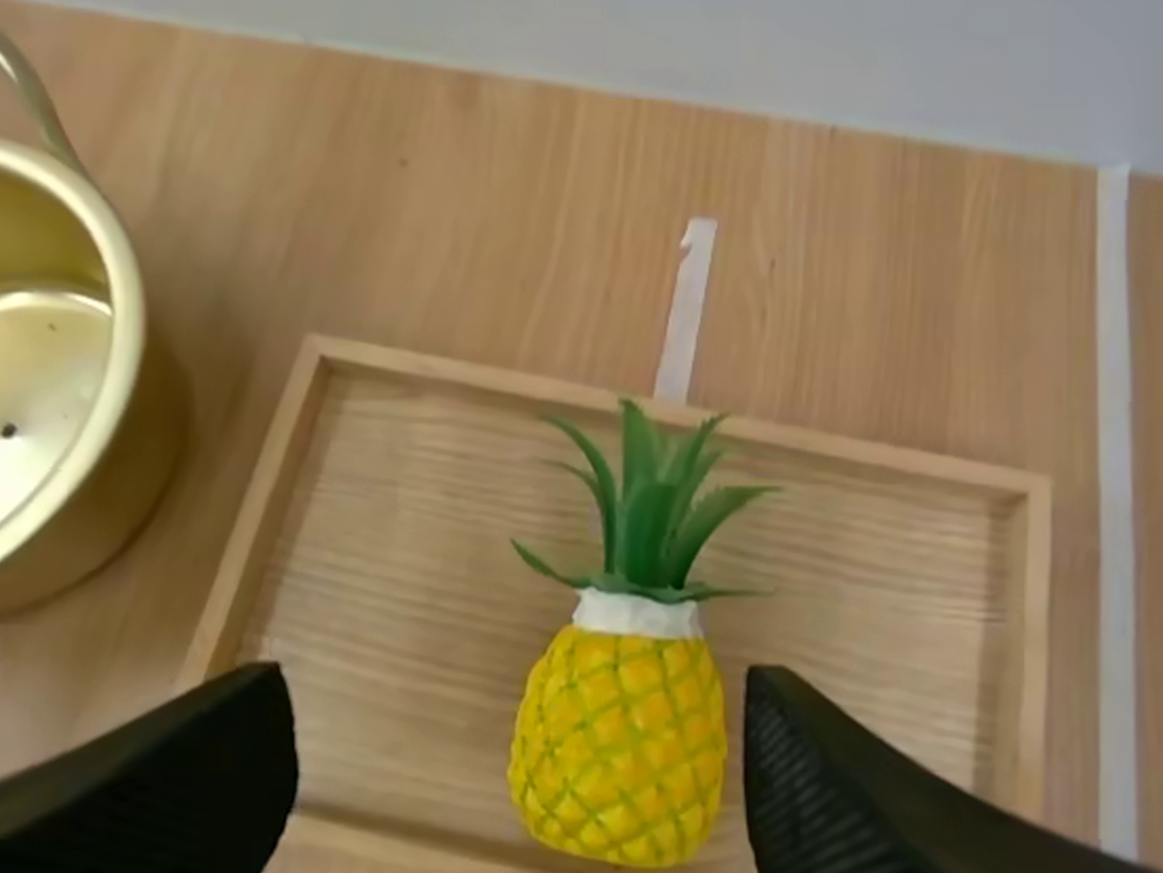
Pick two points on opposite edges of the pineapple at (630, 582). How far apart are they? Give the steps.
Actual size: about 11.3 cm
Edges: (588, 857), (655, 426)
Size in pixels = sqrt((655 - 588)^2 + (857 - 426)^2) = 436 px
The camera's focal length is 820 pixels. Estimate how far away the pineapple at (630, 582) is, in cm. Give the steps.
Depth = focal length * actual size / size in pixels = 820 * 11.3 / 436 = 21.3 cm
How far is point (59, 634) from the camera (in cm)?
27.9
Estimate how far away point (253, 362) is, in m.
0.311
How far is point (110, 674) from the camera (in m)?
0.274
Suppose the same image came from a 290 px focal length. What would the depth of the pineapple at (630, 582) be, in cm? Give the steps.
Depth = focal length * actual size / size in pixels = 290 * 11.3 / 436 = 7.5 cm
